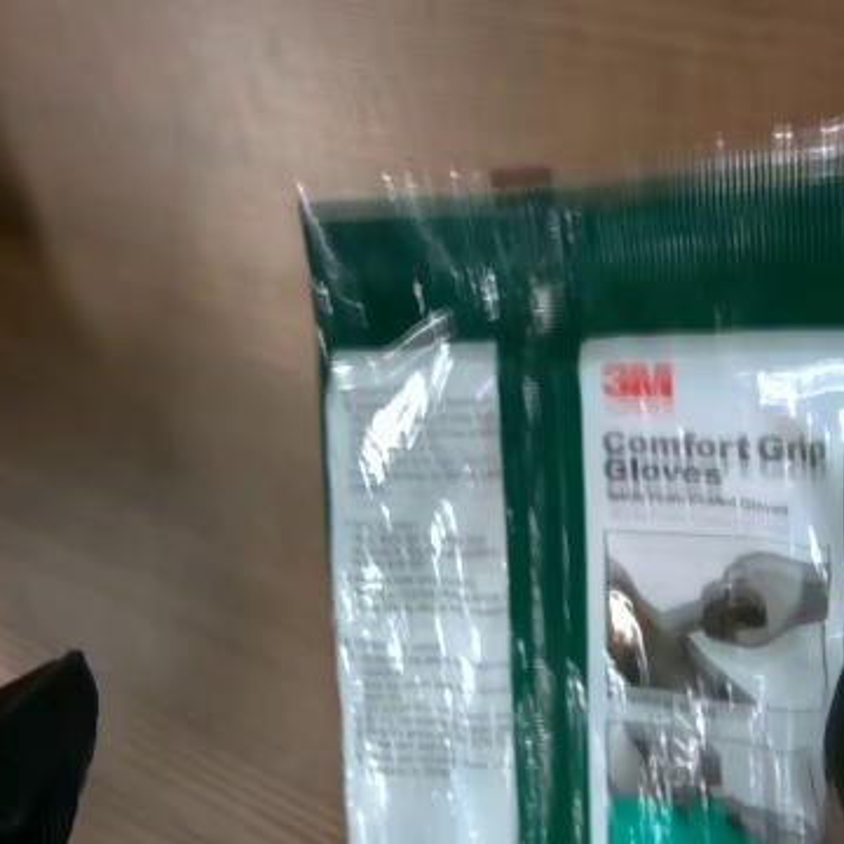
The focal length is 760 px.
| horizontal and vertical end effector correction for the green packet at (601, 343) | right 3 cm, then up 1 cm |
| forward TCP travel left to the green packet | 10 cm |
